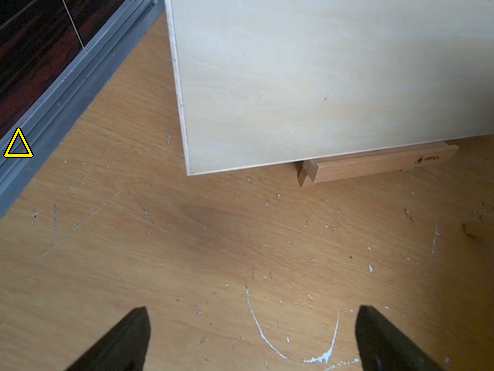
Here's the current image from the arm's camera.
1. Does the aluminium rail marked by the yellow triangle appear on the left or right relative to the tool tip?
Left.
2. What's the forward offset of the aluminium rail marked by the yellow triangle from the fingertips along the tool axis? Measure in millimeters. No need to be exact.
208 mm.
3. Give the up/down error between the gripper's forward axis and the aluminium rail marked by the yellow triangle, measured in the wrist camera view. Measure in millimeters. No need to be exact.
Up: 11 mm.
